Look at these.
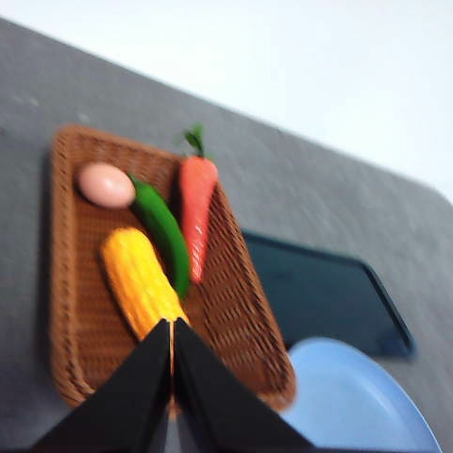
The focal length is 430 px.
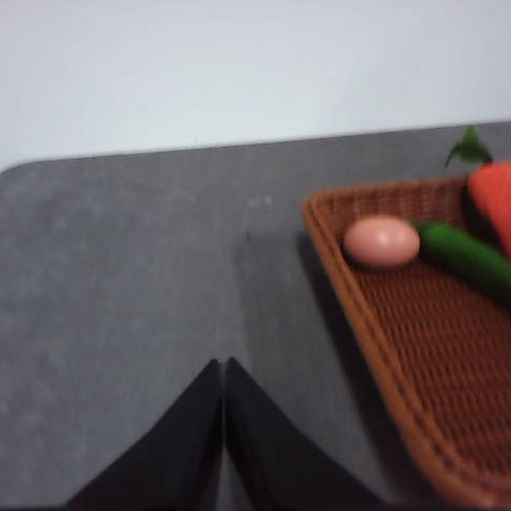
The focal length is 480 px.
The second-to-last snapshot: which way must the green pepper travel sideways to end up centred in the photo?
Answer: right
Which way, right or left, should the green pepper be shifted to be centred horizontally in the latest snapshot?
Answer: left
